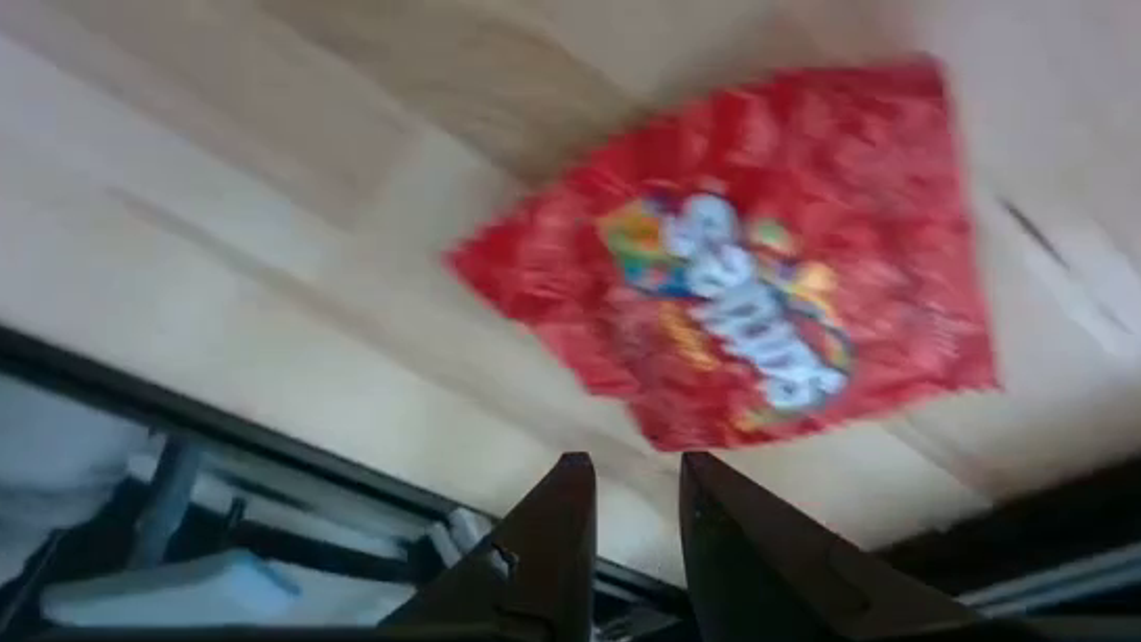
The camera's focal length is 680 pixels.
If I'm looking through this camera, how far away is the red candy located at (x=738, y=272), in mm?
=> ~113 millimeters.
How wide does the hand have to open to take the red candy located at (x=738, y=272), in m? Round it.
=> ~0.07 meters.
